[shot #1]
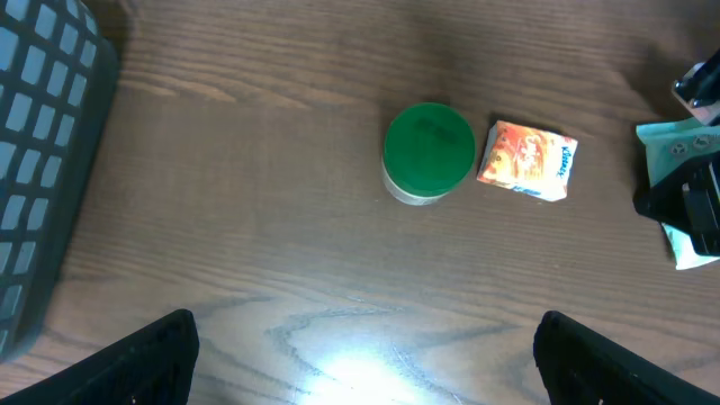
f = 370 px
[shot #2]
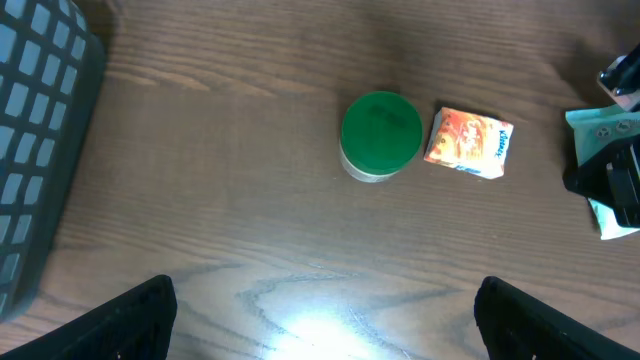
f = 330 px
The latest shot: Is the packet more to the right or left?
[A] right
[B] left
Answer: A
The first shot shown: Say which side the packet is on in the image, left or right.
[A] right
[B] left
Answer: A
